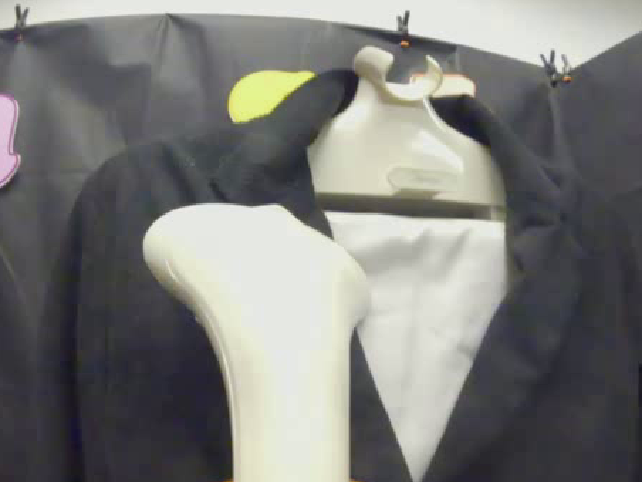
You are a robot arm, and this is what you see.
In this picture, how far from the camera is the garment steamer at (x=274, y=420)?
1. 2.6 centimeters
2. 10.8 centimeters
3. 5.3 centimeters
2
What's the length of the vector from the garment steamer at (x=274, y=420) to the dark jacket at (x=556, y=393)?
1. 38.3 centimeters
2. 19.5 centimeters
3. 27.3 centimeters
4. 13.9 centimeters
2
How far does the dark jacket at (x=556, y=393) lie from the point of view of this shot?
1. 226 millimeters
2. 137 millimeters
1
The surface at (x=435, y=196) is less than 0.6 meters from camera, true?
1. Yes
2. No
1
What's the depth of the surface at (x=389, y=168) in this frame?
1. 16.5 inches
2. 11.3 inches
2
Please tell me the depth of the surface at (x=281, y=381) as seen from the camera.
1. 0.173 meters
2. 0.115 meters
2
